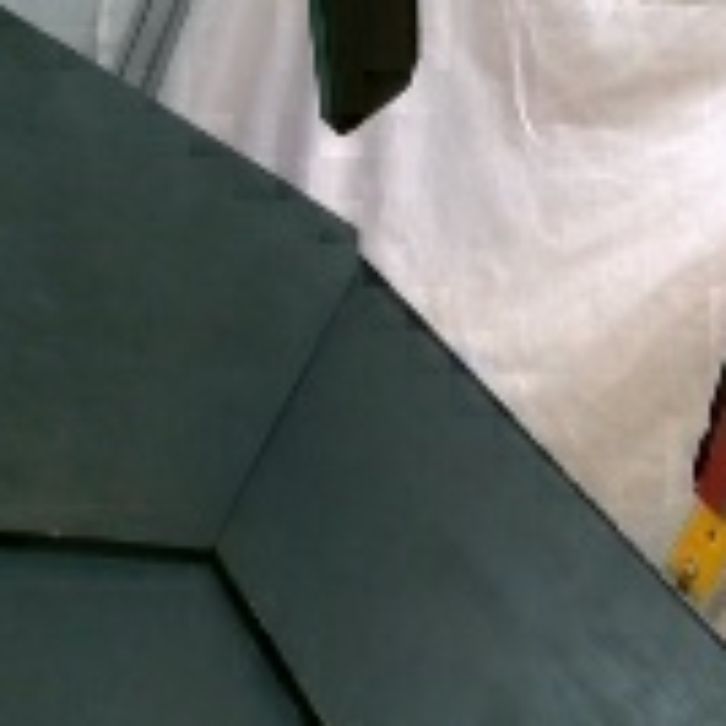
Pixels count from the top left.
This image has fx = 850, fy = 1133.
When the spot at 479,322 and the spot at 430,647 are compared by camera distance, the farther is the spot at 479,322.
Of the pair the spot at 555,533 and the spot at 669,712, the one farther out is the spot at 555,533.
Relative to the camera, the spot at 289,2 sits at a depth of 93.6cm.
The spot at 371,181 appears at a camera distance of 83.5cm.
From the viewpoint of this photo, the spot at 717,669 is 46.0cm away.
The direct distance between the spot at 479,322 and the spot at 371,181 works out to 17.6cm.
